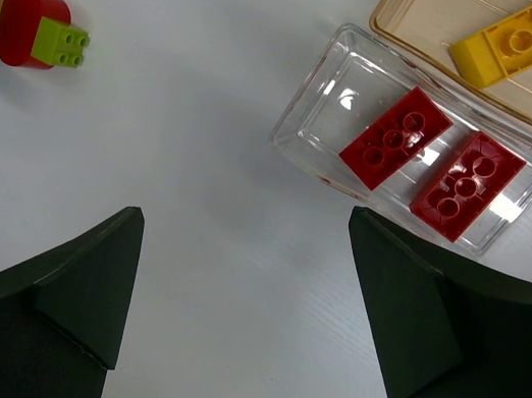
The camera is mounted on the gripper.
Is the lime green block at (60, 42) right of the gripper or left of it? That's left.
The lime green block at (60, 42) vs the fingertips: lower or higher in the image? The lime green block at (60, 42) is higher in the image.
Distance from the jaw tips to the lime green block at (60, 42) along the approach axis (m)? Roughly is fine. It's 0.18 meters.
